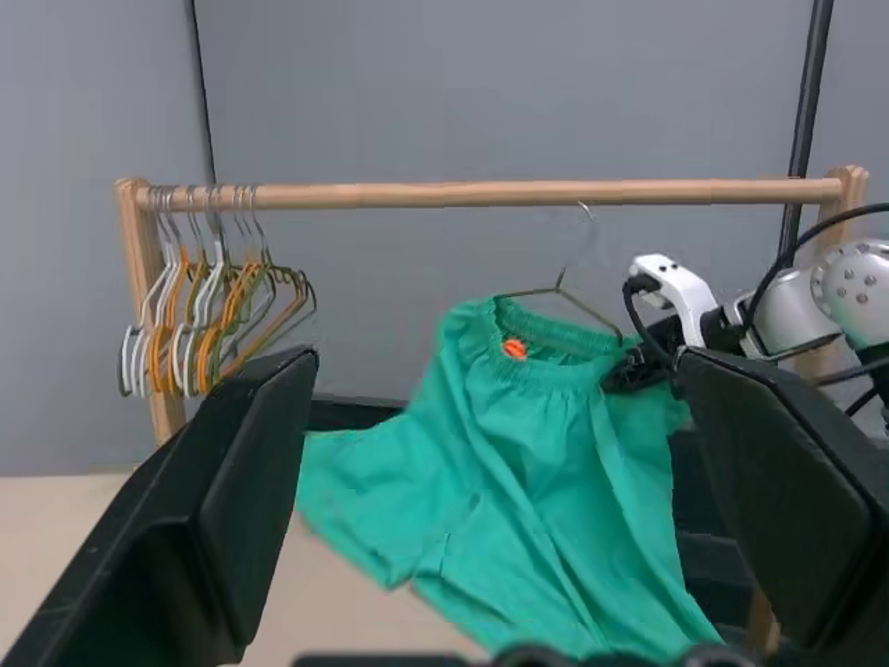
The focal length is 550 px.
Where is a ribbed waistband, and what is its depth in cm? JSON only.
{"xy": [504, 320], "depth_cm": 53.8}
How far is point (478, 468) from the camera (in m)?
0.515
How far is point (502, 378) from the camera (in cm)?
52.3
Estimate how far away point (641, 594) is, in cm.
41.6
